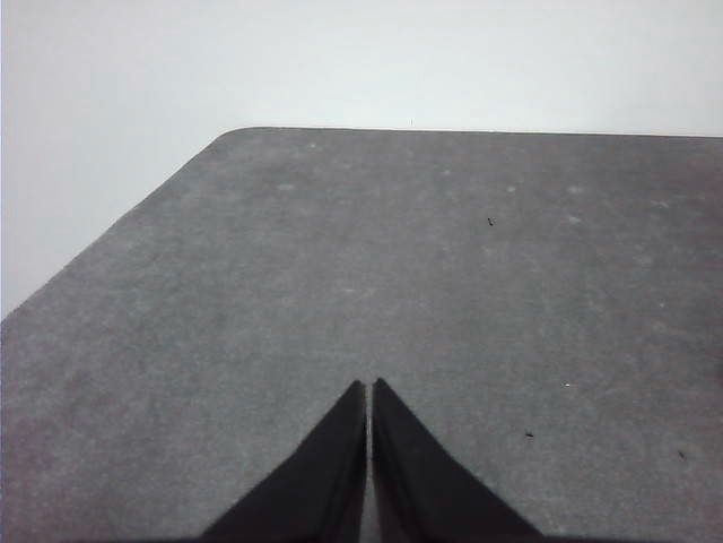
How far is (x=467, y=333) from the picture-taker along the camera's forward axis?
1.088 feet

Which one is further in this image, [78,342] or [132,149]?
[132,149]

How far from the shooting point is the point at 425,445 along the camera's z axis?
0.294ft

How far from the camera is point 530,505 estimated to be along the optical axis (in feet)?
0.753

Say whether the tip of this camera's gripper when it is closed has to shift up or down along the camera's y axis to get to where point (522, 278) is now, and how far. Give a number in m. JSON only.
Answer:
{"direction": "up", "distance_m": 0.025}

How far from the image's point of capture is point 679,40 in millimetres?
620

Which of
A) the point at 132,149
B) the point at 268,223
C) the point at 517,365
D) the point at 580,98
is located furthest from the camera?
the point at 132,149

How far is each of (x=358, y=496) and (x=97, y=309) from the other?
12.31 inches

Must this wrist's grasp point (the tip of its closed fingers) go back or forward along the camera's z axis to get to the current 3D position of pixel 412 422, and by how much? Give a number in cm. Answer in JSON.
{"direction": "back", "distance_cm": 2.4}

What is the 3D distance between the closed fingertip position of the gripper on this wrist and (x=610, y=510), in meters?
0.166

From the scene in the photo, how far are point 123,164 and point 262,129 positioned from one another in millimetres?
216

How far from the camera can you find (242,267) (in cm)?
40.2

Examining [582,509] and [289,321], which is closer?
[582,509]

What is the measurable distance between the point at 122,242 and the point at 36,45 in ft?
1.392

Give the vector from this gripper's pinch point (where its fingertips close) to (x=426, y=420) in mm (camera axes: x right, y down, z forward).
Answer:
(29, 48, 147)

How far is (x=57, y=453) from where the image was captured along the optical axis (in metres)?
0.255

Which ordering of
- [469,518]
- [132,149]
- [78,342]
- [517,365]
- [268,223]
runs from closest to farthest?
[469,518]
[517,365]
[78,342]
[268,223]
[132,149]

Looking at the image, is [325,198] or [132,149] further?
[132,149]

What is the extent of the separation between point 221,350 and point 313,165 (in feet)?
1.066

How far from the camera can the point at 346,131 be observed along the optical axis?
0.698 meters

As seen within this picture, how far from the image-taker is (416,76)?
0.663 m

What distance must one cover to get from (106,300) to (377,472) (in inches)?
12.58

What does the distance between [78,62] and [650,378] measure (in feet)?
2.457

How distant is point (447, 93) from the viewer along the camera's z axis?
67.0 cm

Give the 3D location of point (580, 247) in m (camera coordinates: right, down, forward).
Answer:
(0.173, -0.021, 0.425)

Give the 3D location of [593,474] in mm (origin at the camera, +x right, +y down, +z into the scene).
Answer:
(105, 95, 243)

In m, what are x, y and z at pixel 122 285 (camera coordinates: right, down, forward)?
(-0.183, 0.010, 0.381)
